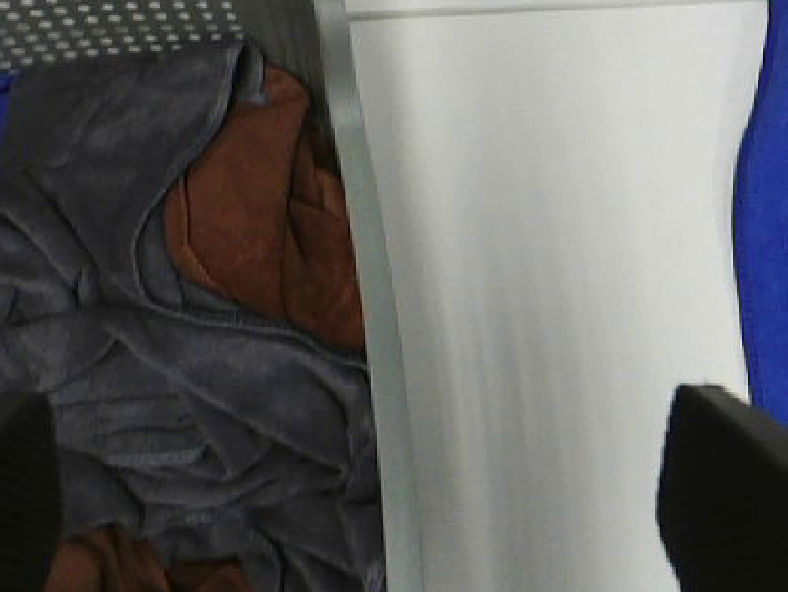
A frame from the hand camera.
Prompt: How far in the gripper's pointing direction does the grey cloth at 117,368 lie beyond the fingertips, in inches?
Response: About 9.9 inches

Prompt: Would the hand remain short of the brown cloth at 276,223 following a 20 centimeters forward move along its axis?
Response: Yes

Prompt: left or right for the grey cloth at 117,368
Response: Left

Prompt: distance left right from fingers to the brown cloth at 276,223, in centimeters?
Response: Left 3.1 centimeters

